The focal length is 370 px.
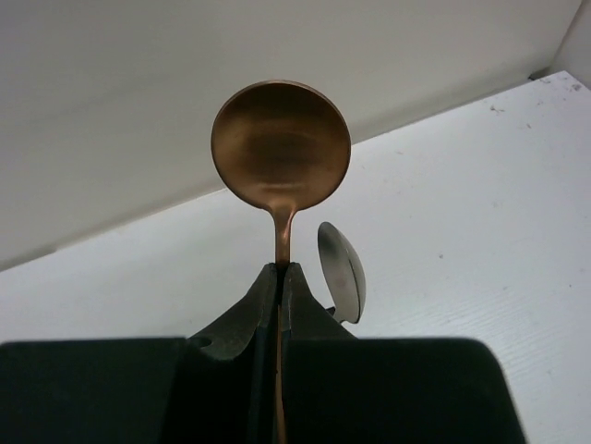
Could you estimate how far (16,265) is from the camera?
433 millimetres

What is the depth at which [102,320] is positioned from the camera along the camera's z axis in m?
0.371

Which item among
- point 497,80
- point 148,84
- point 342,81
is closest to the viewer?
point 148,84

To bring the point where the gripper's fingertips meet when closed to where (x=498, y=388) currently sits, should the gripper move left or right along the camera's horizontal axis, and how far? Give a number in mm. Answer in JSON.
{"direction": "right", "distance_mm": 22}

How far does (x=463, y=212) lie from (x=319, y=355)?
1.233 ft

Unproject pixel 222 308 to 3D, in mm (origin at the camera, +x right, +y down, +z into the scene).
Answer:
(-73, 82, 357)

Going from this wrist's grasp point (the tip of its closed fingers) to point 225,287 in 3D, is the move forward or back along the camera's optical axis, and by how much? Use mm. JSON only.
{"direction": "forward", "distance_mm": 219}

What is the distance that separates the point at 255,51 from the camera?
1.046ft

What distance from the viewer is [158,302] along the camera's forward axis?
371 mm

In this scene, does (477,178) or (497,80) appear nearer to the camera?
(477,178)

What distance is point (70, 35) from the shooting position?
26.1 centimetres

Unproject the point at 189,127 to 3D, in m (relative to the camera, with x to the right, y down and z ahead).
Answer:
(-0.107, -0.097, 0.361)

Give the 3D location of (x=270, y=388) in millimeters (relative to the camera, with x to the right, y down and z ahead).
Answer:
(-4, 22, 49)

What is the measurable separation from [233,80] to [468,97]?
1.009ft

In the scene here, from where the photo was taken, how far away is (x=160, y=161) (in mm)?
383

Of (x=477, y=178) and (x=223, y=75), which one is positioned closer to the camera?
(x=223, y=75)

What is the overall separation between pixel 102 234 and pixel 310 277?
259mm

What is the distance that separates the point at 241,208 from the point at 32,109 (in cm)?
21.0

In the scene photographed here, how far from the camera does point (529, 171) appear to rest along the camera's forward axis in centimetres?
38.1

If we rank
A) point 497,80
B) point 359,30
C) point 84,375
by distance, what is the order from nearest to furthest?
1. point 84,375
2. point 359,30
3. point 497,80

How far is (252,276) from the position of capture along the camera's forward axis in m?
0.370

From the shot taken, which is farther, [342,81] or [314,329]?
[342,81]

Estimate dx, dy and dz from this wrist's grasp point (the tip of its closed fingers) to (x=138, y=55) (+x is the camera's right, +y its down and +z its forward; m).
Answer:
(-0.122, -0.154, 0.139)

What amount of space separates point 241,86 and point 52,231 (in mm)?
275

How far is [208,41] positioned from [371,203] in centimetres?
22.1

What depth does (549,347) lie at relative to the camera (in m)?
0.292

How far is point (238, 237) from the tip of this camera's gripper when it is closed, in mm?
255
